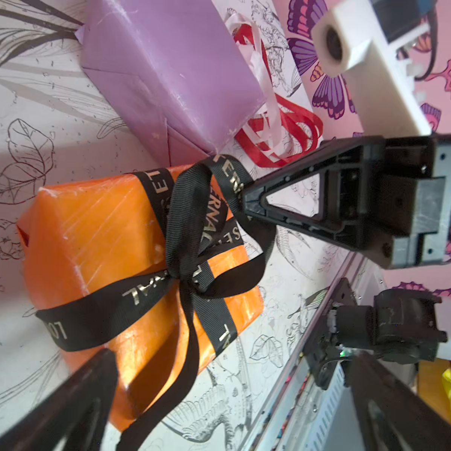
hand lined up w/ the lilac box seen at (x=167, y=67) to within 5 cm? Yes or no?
no
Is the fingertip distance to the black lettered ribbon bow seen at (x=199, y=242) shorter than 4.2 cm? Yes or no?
no
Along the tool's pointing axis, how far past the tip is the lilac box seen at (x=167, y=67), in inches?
6.9 in
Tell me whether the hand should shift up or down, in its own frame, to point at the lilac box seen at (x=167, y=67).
up
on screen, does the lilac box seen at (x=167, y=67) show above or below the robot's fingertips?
above
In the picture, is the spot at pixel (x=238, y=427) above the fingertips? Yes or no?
no
